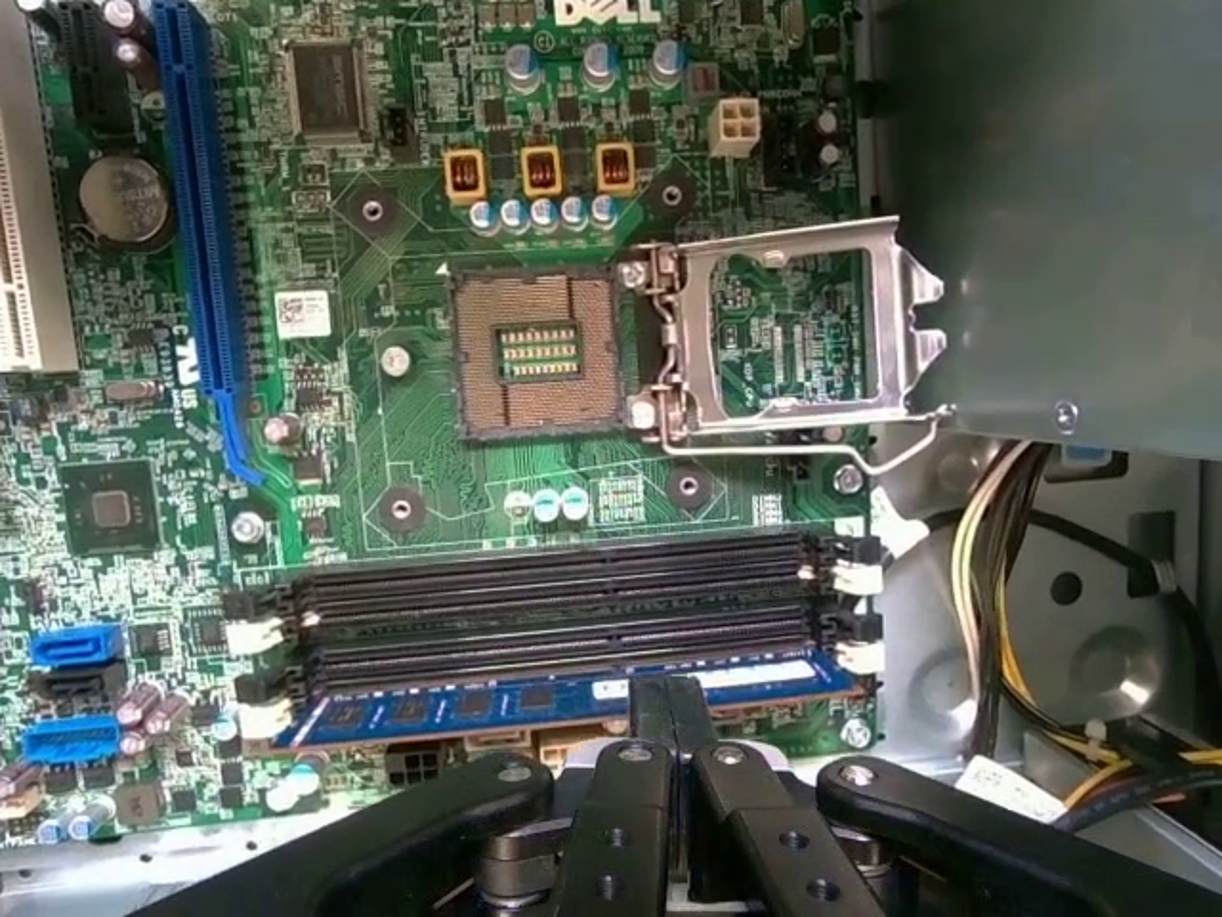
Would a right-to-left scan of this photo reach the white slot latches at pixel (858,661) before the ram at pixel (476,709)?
yes

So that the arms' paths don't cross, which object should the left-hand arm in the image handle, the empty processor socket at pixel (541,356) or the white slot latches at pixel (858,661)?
the empty processor socket

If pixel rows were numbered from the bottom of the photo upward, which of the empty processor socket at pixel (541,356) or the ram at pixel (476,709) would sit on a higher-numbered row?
the empty processor socket

